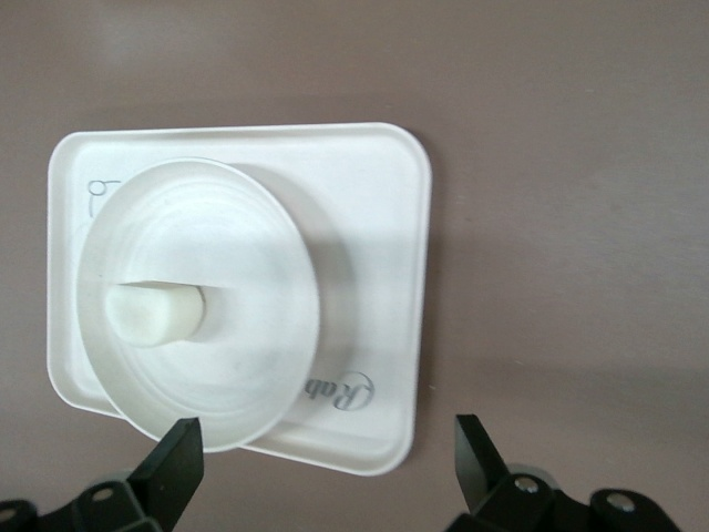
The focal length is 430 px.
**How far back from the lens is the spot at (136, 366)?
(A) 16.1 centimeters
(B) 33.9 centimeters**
B

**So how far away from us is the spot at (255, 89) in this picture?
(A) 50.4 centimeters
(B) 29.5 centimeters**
B

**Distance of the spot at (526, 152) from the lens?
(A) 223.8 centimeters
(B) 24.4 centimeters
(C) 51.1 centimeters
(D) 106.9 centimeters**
B

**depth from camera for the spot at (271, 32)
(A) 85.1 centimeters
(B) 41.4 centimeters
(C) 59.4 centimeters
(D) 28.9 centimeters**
D

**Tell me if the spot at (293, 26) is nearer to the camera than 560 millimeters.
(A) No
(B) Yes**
B

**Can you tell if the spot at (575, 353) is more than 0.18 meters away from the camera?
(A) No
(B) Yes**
B

